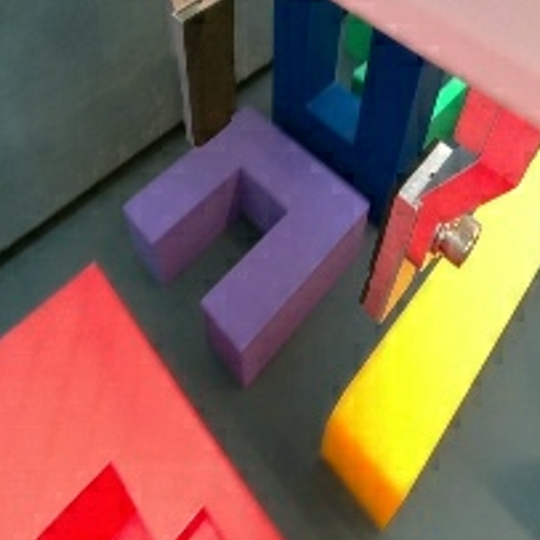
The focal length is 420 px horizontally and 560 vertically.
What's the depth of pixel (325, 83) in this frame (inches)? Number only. 10.8
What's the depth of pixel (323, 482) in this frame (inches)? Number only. 7.6
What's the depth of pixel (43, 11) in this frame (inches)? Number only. 10.0
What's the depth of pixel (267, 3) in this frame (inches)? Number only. 13.3
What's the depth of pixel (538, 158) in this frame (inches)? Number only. 9.6
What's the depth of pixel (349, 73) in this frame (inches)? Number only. 13.7
